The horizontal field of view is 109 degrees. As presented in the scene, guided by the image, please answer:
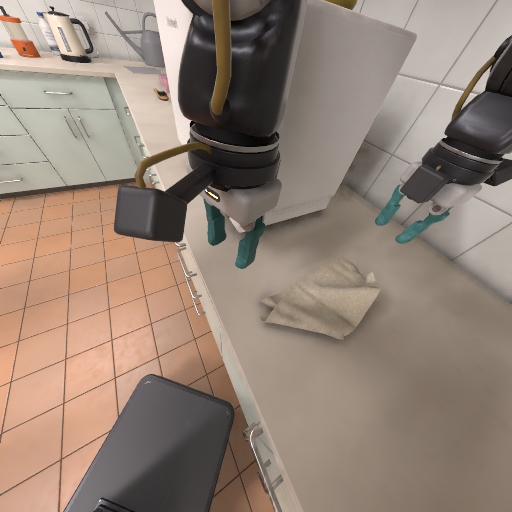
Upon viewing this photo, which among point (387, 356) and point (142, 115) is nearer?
point (387, 356)

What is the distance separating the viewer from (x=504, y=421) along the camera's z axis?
26.4cm

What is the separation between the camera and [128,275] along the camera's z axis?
125.2 centimetres

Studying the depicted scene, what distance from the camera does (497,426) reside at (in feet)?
0.850

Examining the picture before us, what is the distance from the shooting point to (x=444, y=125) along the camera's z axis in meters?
0.416

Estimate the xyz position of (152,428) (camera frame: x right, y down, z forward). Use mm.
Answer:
(-367, 612, 638)

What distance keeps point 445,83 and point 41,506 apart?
1.773 meters

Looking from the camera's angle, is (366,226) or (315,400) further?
(366,226)

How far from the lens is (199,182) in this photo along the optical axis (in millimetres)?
107

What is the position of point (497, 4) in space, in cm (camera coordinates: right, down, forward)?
(42.9, -44.7, 31.9)

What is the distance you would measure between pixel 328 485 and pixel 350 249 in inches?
15.85

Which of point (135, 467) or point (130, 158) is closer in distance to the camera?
point (135, 467)

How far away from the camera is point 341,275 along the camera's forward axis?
393mm

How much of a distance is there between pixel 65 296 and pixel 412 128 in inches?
71.04

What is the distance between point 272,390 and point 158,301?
1.131m

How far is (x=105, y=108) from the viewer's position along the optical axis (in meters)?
1.403

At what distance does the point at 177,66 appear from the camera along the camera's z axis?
1.210 feet

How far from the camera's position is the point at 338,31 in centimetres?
22.0

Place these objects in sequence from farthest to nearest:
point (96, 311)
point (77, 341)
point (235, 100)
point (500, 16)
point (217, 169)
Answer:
1. point (96, 311)
2. point (77, 341)
3. point (500, 16)
4. point (217, 169)
5. point (235, 100)

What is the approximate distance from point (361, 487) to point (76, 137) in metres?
2.293

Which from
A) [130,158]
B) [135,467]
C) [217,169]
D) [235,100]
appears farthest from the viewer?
[130,158]

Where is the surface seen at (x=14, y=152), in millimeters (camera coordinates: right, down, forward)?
(-1803, -773, 1342)

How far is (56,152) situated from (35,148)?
4.31 inches
